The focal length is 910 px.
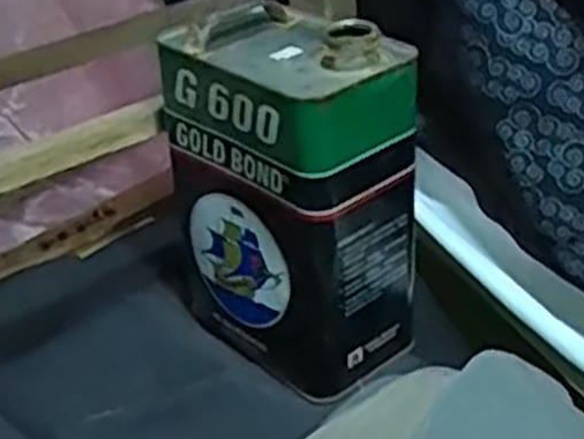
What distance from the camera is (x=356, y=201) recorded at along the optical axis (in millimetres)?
581

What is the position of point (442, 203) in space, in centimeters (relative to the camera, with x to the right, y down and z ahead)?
(14.9, -1.6, 89.9)

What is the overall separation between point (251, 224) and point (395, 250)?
0.102 metres

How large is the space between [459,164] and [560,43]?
0.169 metres

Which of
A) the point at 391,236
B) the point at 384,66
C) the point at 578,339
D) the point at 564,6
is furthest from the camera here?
the point at 578,339

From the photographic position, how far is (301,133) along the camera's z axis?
21.39 inches

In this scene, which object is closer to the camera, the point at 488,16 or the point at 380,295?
the point at 380,295

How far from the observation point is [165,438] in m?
0.641

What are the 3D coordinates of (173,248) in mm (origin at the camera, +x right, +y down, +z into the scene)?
(-105, 26, 811)

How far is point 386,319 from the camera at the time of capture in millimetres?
657

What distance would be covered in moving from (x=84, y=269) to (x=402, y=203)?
32.7cm

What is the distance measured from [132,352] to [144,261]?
10.5 cm

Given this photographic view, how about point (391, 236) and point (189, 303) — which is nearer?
point (391, 236)

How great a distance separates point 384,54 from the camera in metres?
0.566

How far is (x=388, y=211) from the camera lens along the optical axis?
2.004ft

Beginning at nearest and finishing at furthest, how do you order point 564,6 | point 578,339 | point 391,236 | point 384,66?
point 384,66, point 391,236, point 564,6, point 578,339

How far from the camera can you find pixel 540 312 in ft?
2.762

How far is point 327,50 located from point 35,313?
35.7 cm

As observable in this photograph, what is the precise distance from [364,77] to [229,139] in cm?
10.1

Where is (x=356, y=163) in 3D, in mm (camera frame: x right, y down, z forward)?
(40, -35, 569)

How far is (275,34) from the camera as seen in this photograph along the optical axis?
63.0cm

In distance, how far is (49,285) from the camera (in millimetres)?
791

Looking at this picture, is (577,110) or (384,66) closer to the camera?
(384,66)
